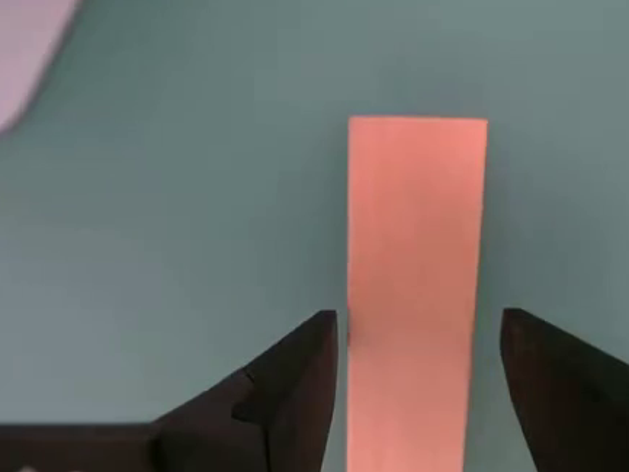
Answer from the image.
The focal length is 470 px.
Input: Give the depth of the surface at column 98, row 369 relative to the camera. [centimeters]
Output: 13.8
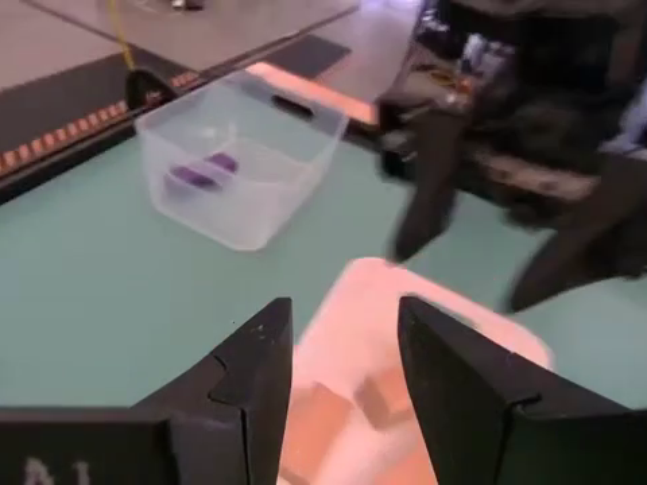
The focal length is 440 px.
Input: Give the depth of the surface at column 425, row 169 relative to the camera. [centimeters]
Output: 20.7
